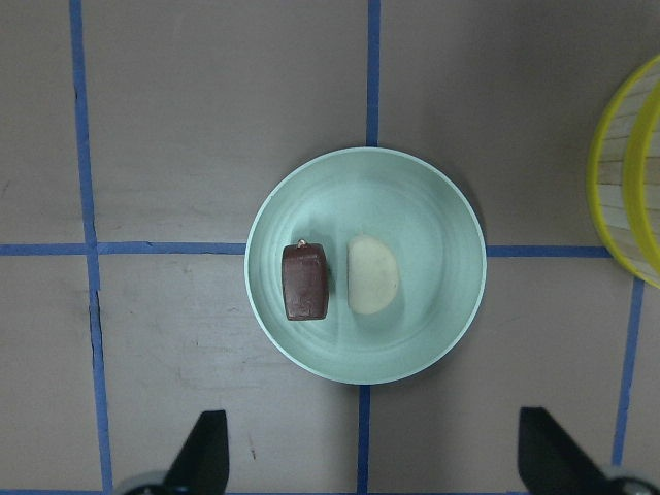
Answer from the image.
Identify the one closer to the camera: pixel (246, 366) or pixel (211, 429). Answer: Pixel (211, 429)
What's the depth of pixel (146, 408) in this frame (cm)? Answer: 43.6 cm
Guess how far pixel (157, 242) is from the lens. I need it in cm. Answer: 41.2 cm
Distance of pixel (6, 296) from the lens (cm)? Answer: 41.9 cm
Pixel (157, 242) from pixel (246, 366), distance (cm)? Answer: 13.5 cm
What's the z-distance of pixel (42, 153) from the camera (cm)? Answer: 39.9 cm
